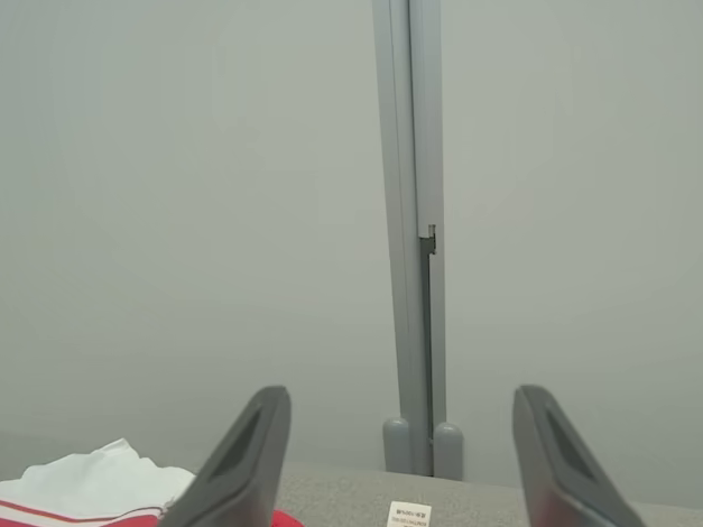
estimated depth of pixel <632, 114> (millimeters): 545
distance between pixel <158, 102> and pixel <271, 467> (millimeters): 711
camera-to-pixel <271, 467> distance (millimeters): 87
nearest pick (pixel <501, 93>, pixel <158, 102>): pixel <501, 93>
